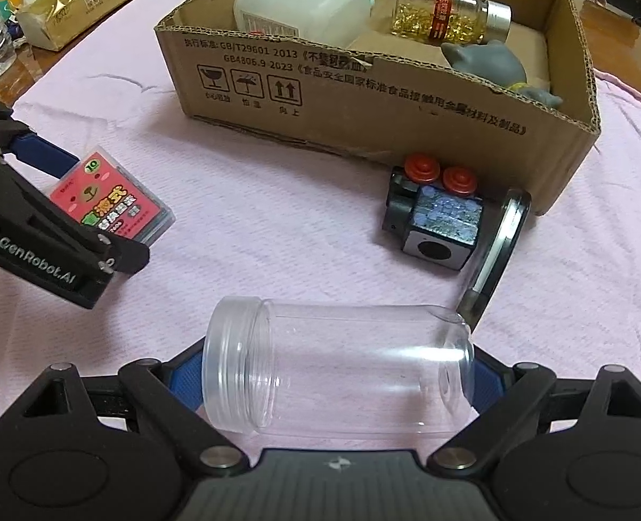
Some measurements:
the point at (231, 511) depth value = 1.8 inches
measured depth of the point at (604, 327) = 7.2 inches
depth reading for the point at (307, 186) = 9.0 inches
